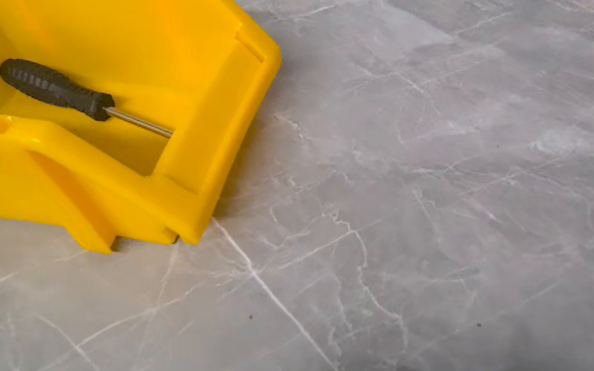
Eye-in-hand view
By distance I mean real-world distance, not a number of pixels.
Quick check: how far is pixel (69, 182) from pixel (335, 354)? 124 millimetres
Quick check: how far is pixel (33, 293) from pixel (230, 189)? 95 millimetres
Quick check: how far is pixel (209, 32) from pixel (13, 345)? 165 millimetres
Identify whichever of pixel (335, 354) and pixel (13, 345) lies farther from the camera. Pixel (13, 345)
